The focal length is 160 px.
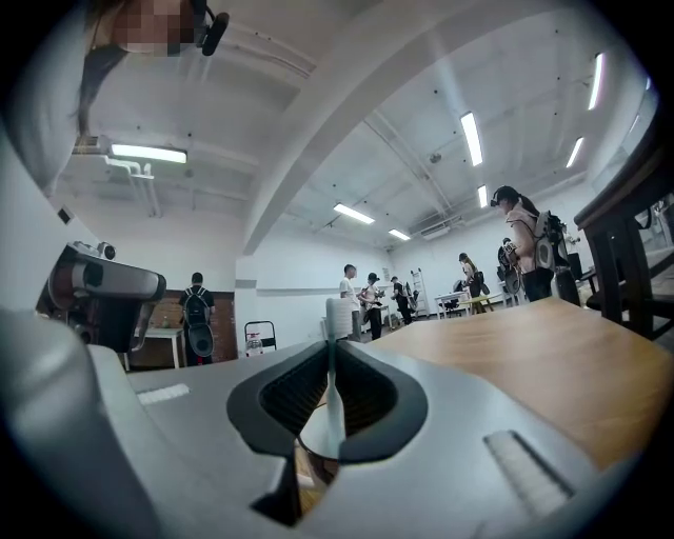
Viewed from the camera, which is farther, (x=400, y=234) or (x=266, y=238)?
(x=400, y=234)

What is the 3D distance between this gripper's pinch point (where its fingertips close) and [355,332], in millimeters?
2403

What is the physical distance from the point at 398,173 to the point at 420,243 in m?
2.759

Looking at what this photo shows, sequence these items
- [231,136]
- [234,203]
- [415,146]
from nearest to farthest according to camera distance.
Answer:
[231,136] → [415,146] → [234,203]

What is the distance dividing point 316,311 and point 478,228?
4.804 meters

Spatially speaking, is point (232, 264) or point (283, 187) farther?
point (232, 264)

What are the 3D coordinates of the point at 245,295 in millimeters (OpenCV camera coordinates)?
(-1550, 515, 2464)

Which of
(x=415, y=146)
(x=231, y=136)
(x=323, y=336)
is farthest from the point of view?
(x=323, y=336)

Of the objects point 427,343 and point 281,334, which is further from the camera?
point 281,334

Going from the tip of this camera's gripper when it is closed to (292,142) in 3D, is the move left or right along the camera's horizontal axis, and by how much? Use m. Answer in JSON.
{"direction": "left", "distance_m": 0.389}

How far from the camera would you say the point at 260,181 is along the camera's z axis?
1836 millimetres

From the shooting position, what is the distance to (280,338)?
2.733 meters

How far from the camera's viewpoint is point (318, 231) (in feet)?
12.217

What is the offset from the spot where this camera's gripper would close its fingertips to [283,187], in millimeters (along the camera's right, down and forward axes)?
(-477, -759, 1218)

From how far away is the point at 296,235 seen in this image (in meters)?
3.461

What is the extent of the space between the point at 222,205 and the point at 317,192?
5.979 ft

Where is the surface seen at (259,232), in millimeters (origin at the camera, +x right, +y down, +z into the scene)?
(-1024, -439, 1959)

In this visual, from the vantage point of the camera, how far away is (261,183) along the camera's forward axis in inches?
70.57

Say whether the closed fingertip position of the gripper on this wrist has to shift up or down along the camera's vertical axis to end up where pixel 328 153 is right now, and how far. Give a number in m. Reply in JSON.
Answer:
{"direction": "up", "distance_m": 0.901}

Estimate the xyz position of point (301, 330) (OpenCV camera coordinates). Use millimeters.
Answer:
(-707, 1308, 3017)

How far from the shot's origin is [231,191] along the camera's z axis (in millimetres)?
2313

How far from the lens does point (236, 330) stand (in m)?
2.205

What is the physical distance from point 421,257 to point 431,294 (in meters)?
1.185

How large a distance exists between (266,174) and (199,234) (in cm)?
174.6

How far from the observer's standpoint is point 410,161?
2491mm

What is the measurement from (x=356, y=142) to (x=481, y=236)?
405.4cm

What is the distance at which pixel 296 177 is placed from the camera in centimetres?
123.4
